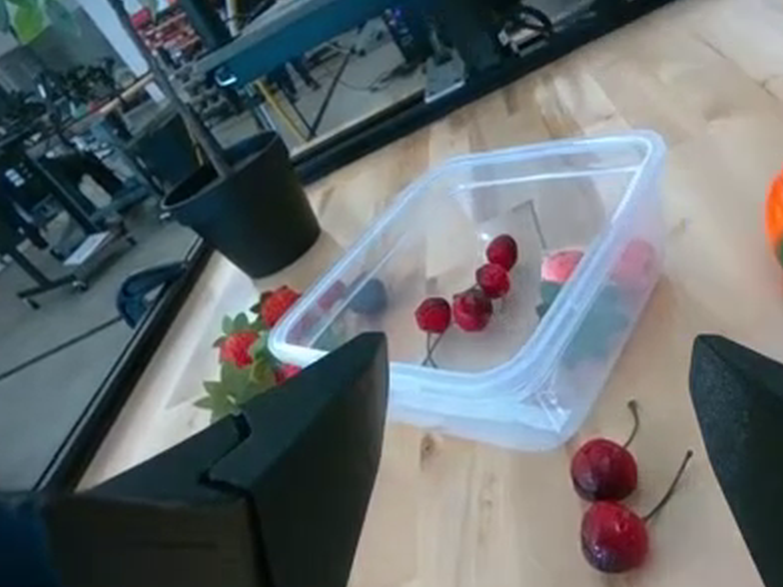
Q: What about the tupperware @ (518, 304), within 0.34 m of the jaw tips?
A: yep
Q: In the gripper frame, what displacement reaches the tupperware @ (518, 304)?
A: right: 0.009 m; down: 0.101 m; forward: 0.239 m
